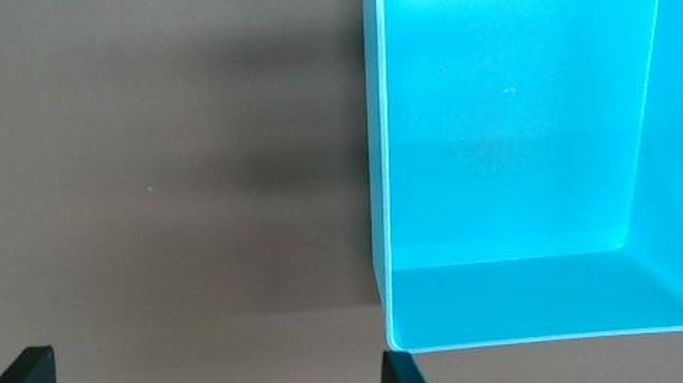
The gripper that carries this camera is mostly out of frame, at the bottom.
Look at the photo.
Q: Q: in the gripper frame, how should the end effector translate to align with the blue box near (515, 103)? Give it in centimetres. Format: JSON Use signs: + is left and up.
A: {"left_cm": -21.7, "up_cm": 7.4}
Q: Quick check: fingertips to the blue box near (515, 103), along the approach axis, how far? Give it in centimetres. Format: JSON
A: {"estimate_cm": 28.5}
